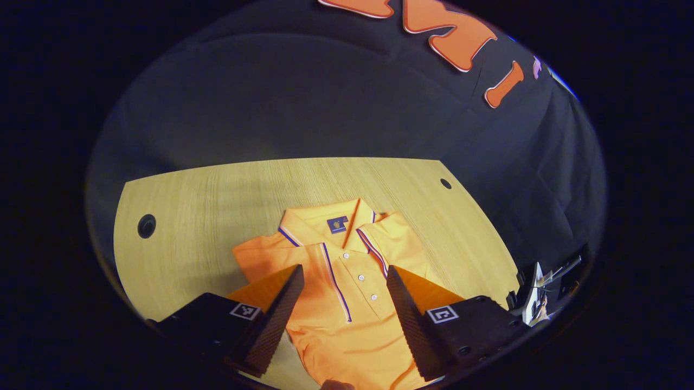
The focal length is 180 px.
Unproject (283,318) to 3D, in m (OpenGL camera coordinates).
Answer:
(-0.042, -0.091, -0.084)

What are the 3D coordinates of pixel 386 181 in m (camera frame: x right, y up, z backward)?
(0.109, 0.055, -0.465)

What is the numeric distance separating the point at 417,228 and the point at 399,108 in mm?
319

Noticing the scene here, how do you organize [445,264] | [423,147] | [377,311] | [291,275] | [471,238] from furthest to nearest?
[423,147]
[471,238]
[445,264]
[377,311]
[291,275]

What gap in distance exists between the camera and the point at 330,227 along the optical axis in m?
0.30

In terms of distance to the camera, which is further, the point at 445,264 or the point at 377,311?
the point at 445,264

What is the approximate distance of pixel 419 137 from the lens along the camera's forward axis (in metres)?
0.48

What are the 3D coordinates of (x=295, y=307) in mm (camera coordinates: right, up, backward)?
(-69, -168, -184)

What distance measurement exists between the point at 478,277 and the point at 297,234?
470mm

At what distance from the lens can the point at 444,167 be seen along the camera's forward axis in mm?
709

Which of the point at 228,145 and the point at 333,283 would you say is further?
the point at 228,145

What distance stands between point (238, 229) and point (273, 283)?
186 millimetres

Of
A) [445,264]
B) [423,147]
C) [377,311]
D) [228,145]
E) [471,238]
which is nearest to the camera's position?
[377,311]

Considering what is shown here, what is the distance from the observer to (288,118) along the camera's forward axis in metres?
0.28

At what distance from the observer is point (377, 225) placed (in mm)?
329

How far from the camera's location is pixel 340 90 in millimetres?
251

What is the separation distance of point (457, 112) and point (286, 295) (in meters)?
0.61

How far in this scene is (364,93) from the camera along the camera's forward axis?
27.1cm

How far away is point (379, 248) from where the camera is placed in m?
0.29

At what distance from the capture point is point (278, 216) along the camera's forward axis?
29.0 cm

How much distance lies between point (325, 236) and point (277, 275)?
0.17 metres

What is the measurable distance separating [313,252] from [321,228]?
2.21 inches

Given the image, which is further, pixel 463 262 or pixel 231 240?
pixel 463 262
